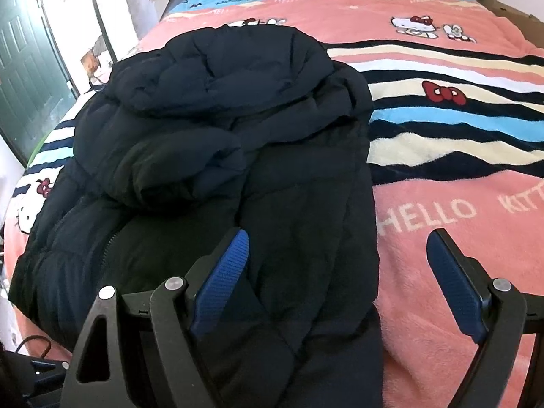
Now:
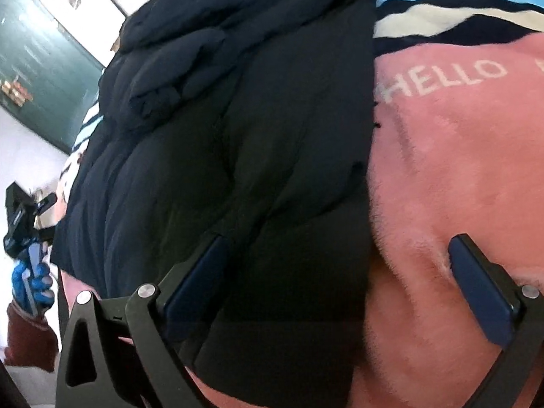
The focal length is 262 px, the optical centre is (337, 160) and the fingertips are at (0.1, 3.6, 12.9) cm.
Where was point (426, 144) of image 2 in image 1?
[414, 274]
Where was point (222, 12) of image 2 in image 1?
[231, 109]
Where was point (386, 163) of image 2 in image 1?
[383, 287]
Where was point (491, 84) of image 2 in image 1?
[464, 224]
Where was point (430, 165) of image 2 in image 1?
[417, 290]
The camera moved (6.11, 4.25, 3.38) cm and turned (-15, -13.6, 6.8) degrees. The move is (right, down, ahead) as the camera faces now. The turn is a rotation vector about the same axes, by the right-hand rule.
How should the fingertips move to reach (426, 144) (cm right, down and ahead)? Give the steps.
Same point in image 1: (414, 274)
Lens distortion: too large to triangulate
Depth ≈ 15.5 cm
Right of the camera ≈ 5.5 cm
Down from the camera ≈ -1.0 cm
Offset = (right, down, depth) - fingertips = (5.5, -1.0, 15.5) - (0.1, 3.6, 12.9) = (5.4, -4.6, 2.6) cm
Between the fingers? no
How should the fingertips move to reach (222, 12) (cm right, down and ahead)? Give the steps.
Same point in image 1: (231, 109)
Lens distortion: too large to triangulate
Depth ≈ 21.1 cm
Right of the camera ≈ -11.5 cm
Down from the camera ≈ -14.7 cm
Offset = (right, down, depth) - fingertips = (-11.5, -14.7, 21.1) - (0.1, 3.6, 12.9) = (-11.6, -18.3, 8.2) cm
Between the fingers? no
